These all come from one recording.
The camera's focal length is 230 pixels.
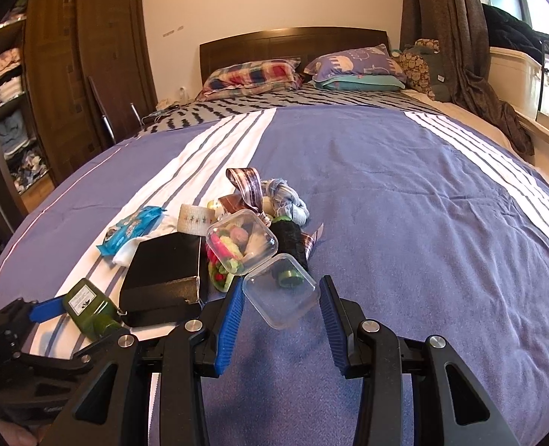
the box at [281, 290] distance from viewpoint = 4.2 in
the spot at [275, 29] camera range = 51.0 in
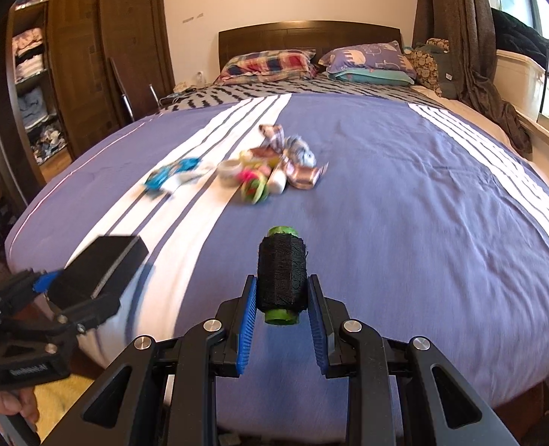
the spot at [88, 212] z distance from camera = 11.6 in
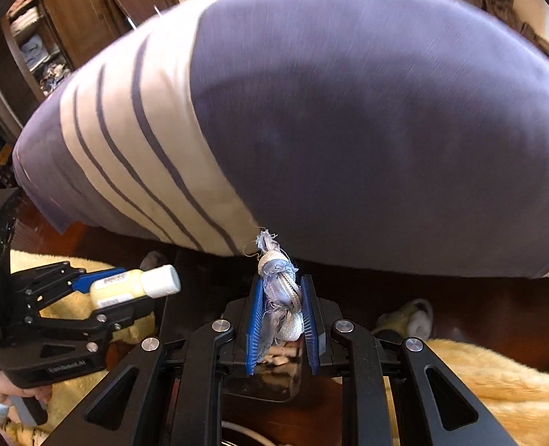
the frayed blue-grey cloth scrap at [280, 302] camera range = 4.5 in
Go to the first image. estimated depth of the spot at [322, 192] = 10.4 in
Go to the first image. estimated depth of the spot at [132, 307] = 5.5 in
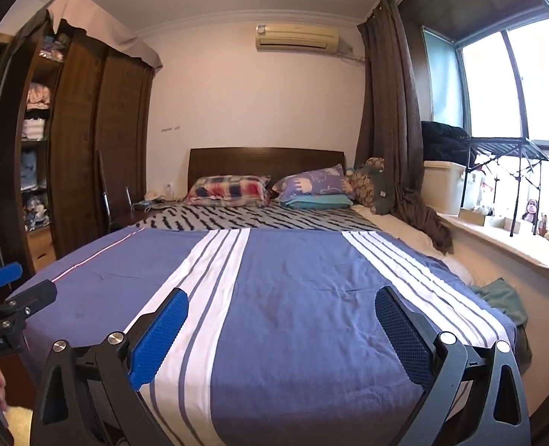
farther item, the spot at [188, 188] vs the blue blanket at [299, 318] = The spot at [188, 188]
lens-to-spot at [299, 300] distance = 20.1 in
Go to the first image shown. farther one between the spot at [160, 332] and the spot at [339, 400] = The spot at [160, 332]
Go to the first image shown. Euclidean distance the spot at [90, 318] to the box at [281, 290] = 5.9 in
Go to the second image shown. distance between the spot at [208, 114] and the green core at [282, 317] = 29.5 in
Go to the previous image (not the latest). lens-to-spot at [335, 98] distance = 3.7 in
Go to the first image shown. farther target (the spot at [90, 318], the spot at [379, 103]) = The spot at [379, 103]
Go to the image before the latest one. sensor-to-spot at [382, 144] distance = 4.1 in
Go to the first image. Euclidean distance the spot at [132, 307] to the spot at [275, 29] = 75.5 in
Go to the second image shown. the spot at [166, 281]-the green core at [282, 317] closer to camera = The green core at [282, 317]
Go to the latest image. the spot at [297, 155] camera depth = 81.4 in
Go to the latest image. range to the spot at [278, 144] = 82.7 in
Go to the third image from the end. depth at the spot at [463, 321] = 4.6 in
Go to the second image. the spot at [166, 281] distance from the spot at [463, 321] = 9.3 in
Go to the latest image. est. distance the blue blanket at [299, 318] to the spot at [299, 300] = 2.8 in
